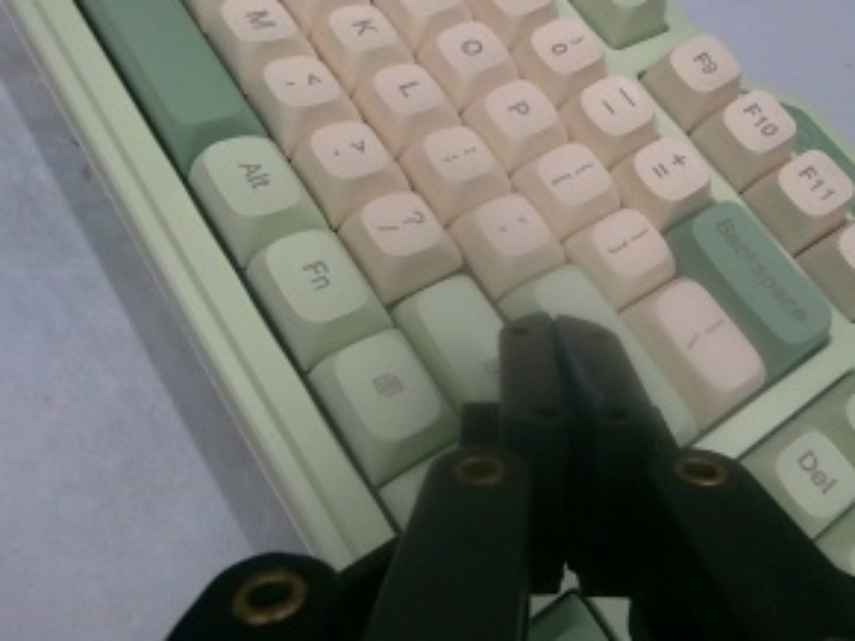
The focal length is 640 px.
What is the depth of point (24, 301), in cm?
12.4
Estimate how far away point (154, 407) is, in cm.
12.1
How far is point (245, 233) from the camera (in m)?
0.112
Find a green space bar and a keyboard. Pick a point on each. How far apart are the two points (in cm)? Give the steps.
Green space bar: pixel (198, 110), depth ≈ 11.9 cm
Keyboard: pixel (403, 172), depth ≈ 12.9 cm
Difference across the image ≈ 3.8 cm
Depth difference = 12.9 − 11.9 = 1.0 cm
Total distance = √(difference across the image² + depth difference²) = √(3.8² + 1.0²) = 3.9 cm
